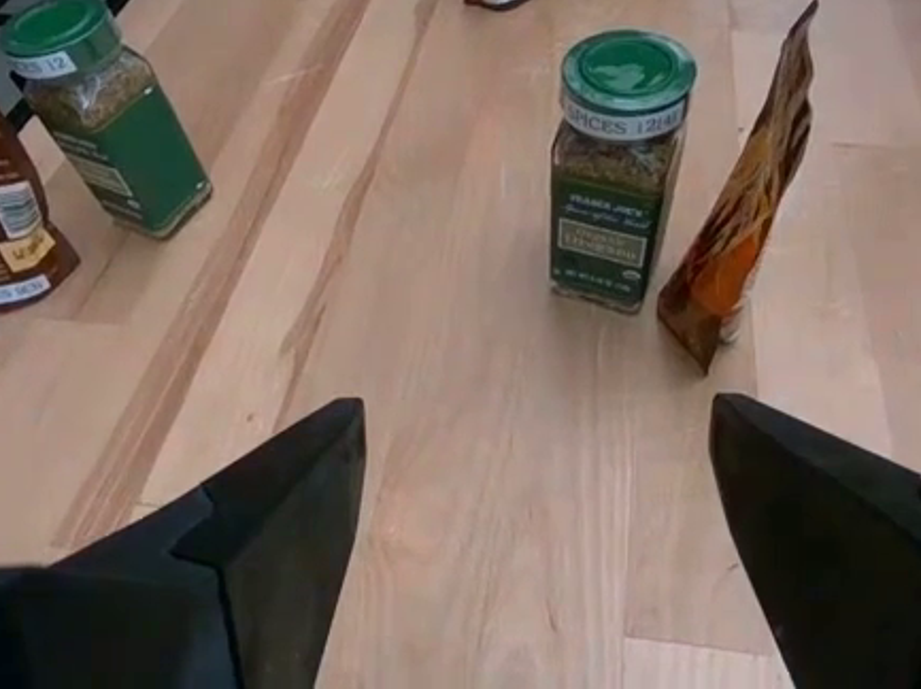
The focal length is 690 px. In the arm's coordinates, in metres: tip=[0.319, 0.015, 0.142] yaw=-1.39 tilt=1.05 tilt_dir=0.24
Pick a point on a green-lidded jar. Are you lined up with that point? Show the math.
Green-lidded jar: pixel (622, 166)
Where the gripper would land if lowered straight down: (547, 652)
Gap right in the picture ≈ 0.035 m
Gap up in the picture ≈ 0.131 m
Picture right, in the arm's axes = (cos(yaw), sin(yaw)) = (cos(-1.39), sin(-1.39)) = (0.180, -0.984)
Picture up, in the arm's axes = (-sin(yaw), cos(yaw)) = (0.984, 0.180)
Move = gap right · picture right + gap up · picture up = 0.035 · (0.180, -0.984) + 0.131 · (0.984, 0.180) = (0.135, -0.011) m
Target = tip + move = (0.319, 0.015) + (0.135, -0.011) = (0.454, 0.004) m
Length of the move = √(0.135² + (-0.011)²) = 0.135 m
Lined up (within 0.02 m)? 0.135 ≥ 0.02, so no
